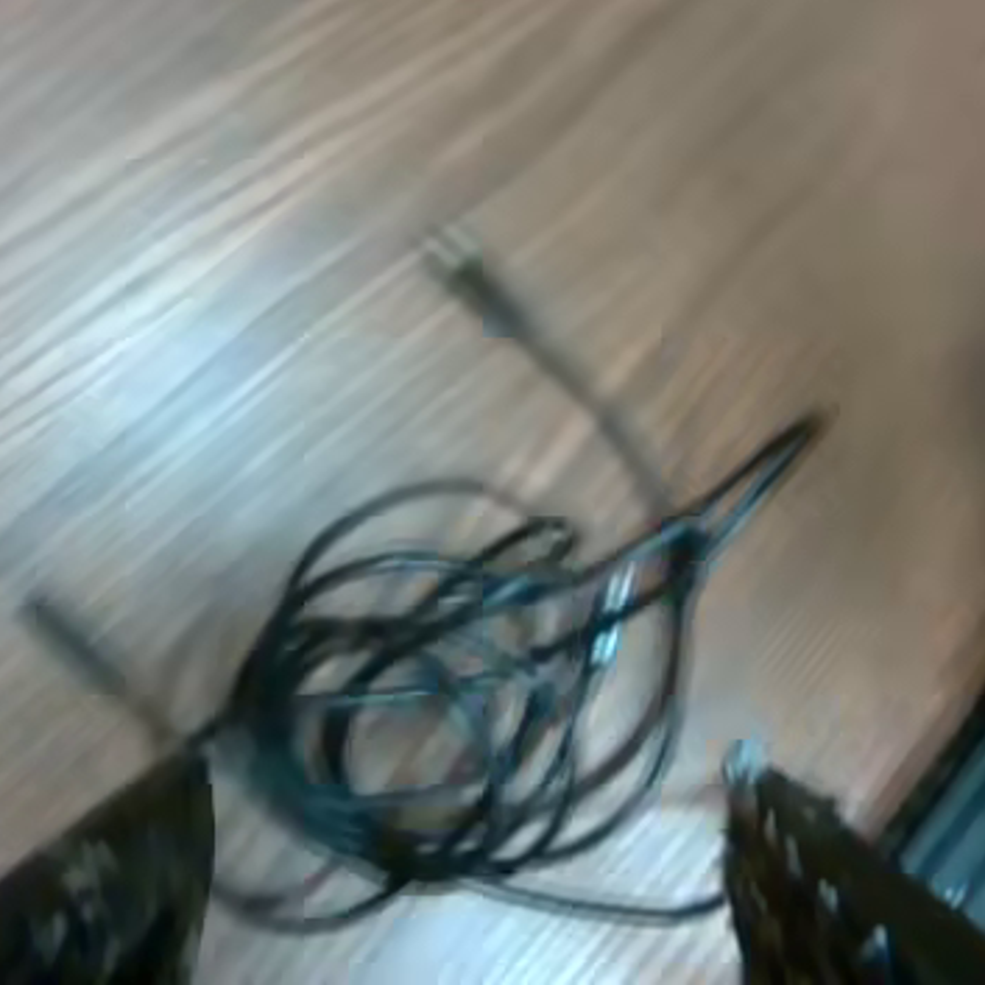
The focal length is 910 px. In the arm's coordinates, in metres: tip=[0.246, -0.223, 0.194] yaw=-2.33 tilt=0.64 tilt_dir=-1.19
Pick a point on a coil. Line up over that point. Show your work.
Coil: pixel (431, 712)
Spot straight below the gripper: (290, 656)
Offset right in the picture ≈ 0.047 m
Offset up in the picture ≈ -0.019 m
Picture right, in the arm's axes = (cos(yaw), sin(yaw)) = (cos(-2.33), sin(-2.33)) = (-0.688, -0.725)
Picture up, in the arm's axes = (-sin(yaw), cos(yaw)) = (0.725, -0.688)
Move = offset right × picture right + offset up × picture up = 0.047 × (-0.688, -0.725) + (-0.019) × (0.725, -0.688) = (-0.046, -0.021) m
New position = tip + move = (0.246, -0.223) + (-0.046, -0.021) = (0.200, -0.244) m
Length of the move = √((-0.046)² + (-0.021)²) = 0.051 m
Lined up already (within 0.02 m)? 0.051 ≥ 0.02, so no
